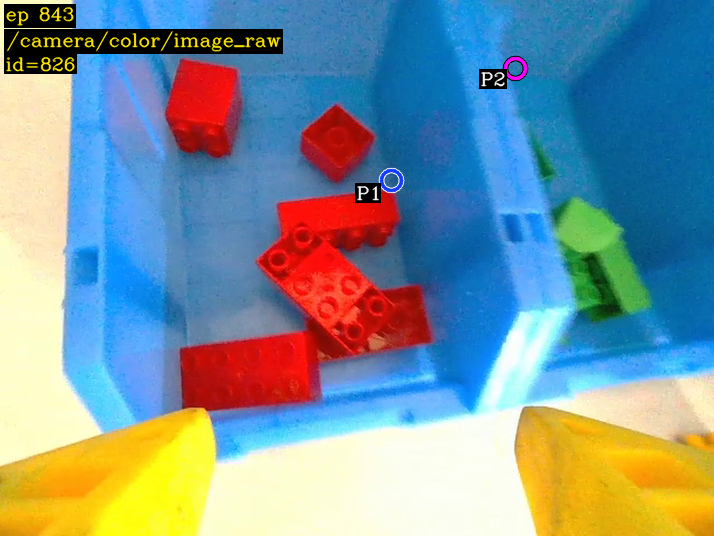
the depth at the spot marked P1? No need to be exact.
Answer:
Depth: 273 millimeters.
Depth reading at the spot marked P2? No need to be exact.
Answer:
Its depth is about 312 millimeters.
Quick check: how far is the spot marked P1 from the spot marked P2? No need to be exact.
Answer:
Around 134 millimeters, point to point.
